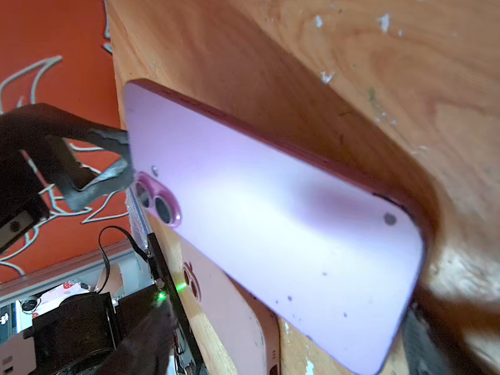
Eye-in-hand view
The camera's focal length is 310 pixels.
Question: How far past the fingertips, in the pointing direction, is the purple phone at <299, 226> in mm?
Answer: approx. 20 mm

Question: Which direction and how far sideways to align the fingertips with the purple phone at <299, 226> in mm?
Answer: 5 mm right

